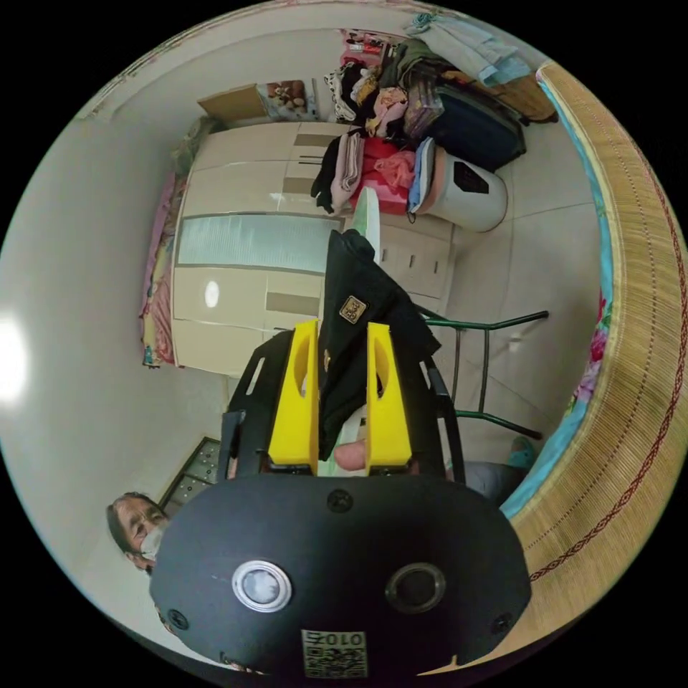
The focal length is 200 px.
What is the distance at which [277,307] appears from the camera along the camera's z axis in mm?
1521

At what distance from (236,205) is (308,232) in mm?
679

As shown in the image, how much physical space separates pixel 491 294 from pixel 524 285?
27.0 cm

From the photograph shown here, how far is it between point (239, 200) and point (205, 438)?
123.58 inches

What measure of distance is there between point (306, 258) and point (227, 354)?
1064mm

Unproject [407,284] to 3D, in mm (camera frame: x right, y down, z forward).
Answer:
(463, -507, 1469)

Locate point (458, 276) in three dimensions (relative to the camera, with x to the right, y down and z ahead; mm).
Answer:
(875, -590, 1400)

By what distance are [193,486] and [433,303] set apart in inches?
132.28

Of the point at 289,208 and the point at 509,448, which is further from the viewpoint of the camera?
the point at 289,208

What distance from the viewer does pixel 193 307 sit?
1.486 metres

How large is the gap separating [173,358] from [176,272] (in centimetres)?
85.7

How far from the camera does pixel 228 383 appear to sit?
2.466 m

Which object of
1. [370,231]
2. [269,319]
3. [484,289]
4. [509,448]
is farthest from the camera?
[269,319]

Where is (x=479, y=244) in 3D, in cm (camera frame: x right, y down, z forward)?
(92.2, -74.4, 112.1)

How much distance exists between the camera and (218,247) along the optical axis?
1.347 m

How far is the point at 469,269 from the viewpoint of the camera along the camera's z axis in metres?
1.265

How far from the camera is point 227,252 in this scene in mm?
1366

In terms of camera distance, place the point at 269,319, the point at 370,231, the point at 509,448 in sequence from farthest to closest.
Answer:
the point at 269,319, the point at 509,448, the point at 370,231

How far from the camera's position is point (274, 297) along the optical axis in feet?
4.914

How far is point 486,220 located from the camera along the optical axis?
0.936 m

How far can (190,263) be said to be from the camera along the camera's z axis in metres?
1.368

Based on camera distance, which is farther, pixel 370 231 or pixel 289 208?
pixel 289 208
